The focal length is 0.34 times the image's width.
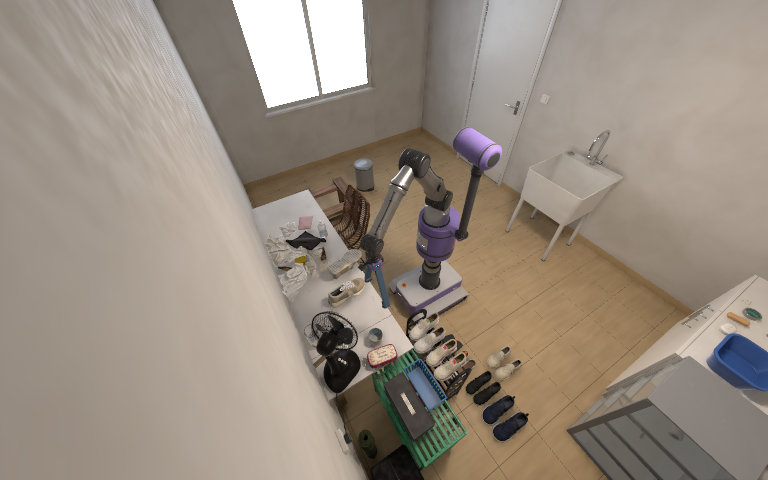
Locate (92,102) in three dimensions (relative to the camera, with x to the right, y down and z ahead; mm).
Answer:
(-302, -142, 296)

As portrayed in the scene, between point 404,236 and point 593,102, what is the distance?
2.152m

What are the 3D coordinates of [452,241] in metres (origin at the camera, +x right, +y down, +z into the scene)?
(0.490, 0.011, 2.042)

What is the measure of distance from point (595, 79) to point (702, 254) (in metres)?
1.679

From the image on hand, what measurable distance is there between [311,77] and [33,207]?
4.052 meters

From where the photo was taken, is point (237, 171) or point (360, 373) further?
point (237, 171)

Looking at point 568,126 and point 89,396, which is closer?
point 89,396

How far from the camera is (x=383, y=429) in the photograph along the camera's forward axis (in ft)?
6.733

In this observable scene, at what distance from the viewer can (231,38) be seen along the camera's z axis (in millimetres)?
2905

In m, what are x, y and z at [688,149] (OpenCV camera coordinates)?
(2.266, -0.674, 2.124)

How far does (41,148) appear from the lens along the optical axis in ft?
0.609

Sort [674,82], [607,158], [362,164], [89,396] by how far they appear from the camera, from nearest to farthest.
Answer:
[89,396], [674,82], [607,158], [362,164]

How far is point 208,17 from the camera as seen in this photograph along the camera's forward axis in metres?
2.723

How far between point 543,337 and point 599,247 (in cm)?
129.8

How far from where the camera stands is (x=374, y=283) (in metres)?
2.889

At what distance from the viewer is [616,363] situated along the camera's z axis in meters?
2.306

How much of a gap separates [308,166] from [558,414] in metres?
4.026

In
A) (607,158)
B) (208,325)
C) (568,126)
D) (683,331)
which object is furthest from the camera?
(568,126)

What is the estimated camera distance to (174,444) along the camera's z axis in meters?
0.183

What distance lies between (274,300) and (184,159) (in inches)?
27.01

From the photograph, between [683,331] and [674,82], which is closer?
[683,331]

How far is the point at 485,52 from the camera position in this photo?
3272 millimetres

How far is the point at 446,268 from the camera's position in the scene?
269.4 centimetres
